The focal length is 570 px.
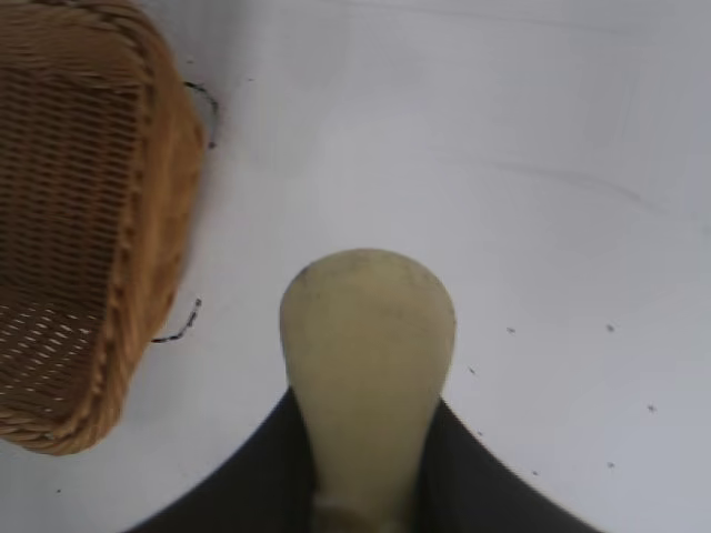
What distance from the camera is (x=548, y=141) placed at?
0.908 ft

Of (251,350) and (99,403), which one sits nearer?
(99,403)

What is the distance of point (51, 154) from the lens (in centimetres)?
29.9

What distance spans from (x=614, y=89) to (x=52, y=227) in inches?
11.42

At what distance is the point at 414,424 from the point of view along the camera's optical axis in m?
0.091

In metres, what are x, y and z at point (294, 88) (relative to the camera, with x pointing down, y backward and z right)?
(-0.084, -0.289, -0.033)

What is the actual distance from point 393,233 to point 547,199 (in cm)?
7.6

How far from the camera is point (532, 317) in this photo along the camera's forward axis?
283mm

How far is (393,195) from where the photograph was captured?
28.7 cm

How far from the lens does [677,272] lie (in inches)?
10.80

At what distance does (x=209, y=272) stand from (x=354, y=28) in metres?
0.145

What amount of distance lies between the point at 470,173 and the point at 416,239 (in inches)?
1.65

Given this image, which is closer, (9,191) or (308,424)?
(308,424)

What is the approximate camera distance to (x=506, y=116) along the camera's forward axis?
278 millimetres

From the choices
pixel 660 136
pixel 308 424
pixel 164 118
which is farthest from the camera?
pixel 660 136

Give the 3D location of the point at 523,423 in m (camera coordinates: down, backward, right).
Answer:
(0.085, -0.288, 0.083)

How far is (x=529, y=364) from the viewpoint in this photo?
285mm

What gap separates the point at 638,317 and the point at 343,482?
0.761 feet

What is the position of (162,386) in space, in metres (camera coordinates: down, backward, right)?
(0.072, -0.309, -0.106)

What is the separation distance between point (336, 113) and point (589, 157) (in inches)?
4.93

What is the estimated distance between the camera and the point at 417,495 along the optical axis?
8.3 cm

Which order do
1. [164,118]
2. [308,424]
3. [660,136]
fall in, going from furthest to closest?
[660,136], [164,118], [308,424]
